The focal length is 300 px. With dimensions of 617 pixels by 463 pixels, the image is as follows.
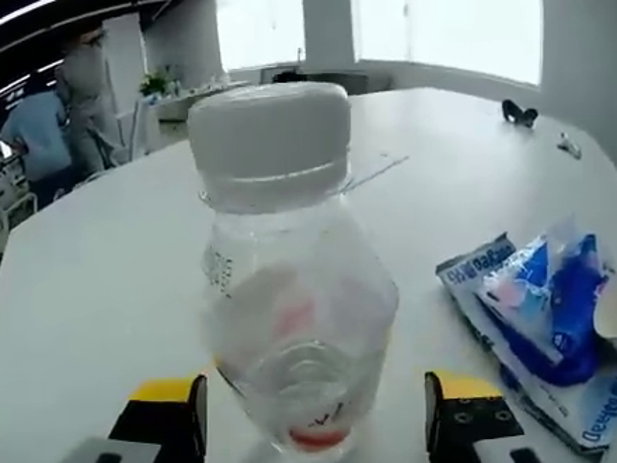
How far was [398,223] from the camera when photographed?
336 millimetres

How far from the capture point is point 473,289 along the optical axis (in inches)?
8.50

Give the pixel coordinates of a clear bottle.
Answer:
[292,299]

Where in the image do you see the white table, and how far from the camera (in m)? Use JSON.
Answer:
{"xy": [96, 313], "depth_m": 0.242}

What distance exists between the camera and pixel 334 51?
8.541 feet

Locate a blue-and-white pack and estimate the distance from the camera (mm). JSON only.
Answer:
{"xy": [539, 327], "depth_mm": 151}

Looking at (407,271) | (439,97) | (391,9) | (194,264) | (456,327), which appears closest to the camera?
(456,327)

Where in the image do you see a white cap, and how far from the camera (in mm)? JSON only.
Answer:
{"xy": [272, 145], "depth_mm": 45}

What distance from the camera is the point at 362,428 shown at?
0.150m

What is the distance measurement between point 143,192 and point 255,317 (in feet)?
1.744

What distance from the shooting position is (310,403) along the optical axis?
6.7cm

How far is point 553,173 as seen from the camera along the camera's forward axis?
0.474 meters

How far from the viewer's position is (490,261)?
236mm

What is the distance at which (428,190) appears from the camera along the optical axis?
0.408m

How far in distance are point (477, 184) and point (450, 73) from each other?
2.160 metres

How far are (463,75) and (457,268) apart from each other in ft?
7.817

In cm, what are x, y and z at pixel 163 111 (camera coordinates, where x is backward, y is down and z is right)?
(-455.3, -218.4, -257.6)

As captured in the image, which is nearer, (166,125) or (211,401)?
(211,401)

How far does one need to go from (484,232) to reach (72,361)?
463 millimetres

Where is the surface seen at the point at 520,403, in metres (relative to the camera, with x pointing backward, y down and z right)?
(-0.137, 0.113, 0.146)

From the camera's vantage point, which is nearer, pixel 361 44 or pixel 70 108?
pixel 70 108
